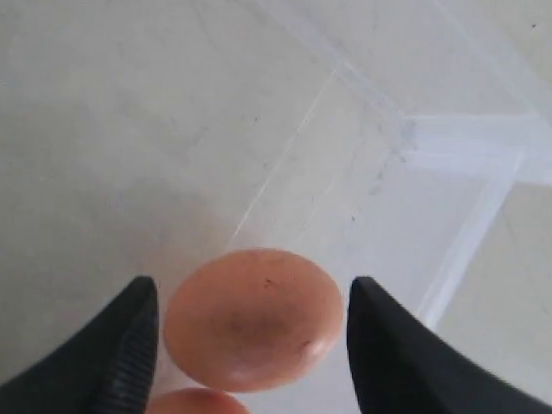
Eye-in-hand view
The camera sees pixel (15, 399) at a depth of 0.069 meters.
From the viewpoint of this photo, pixel (356, 255) is 0.213 meters away.
Taking depth into account, pixel (237, 188) and pixel (249, 60) are 0.049 meters apart.
The distance from pixel (15, 399) to pixel (45, 102) is 0.111 meters.
